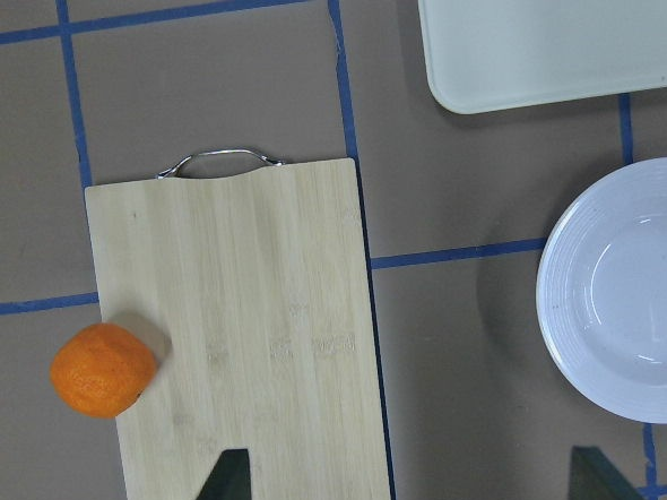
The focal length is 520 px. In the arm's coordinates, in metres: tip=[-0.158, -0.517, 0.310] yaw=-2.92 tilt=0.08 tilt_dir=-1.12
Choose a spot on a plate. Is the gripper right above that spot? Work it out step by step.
Plate: at (631, 289)
Where the gripper would land: (388, 325)
Gap right in the image: about 0.214 m
Gap up in the image: about 0.030 m
Image right, in the arm's axes = (cos(yaw), sin(yaw)) = (cos(-2.92), sin(-2.92)) = (-0.976, -0.220)
Image up, in the arm's axes = (-sin(yaw), cos(yaw)) = (0.220, -0.976)
Move = gap right * image right + gap up * image up = 0.214 * (-0.976, -0.220) + 0.030 * (0.220, -0.976) = (-0.202, -0.076) m
New position = tip + move = (-0.158, -0.517) + (-0.202, -0.076) = (-0.360, -0.593) m
Length of the move = sqrt((-0.202)^2 + (-0.076)^2) = 0.216 m
Lined up (within 0.02 m)? 0.216 >= 0.02, so no
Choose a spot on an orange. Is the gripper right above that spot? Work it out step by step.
Orange: at (102, 370)
Where the gripper would land: (388, 325)
Gap right in the image: about -0.229 m
Gap up in the image: about -0.023 m
Image right, in the arm's axes = (cos(yaw), sin(yaw)) = (cos(-2.92), sin(-2.92)) = (-0.976, -0.220)
Image up, in the arm's axes = (-sin(yaw), cos(yaw)) = (0.220, -0.976)
Move = gap right * image right + gap up * image up = -0.229 * (-0.976, -0.220) + (-0.023) * (0.220, -0.976) = (0.218, 0.073) m
New position = tip + move = (-0.158, -0.517) + (0.218, 0.073) = (0.060, -0.444) m
Length of the move = sqrt(0.218^2 + 0.073^2) = 0.230 m
Lined up (within 0.02 m)? 0.230 >= 0.02, so no
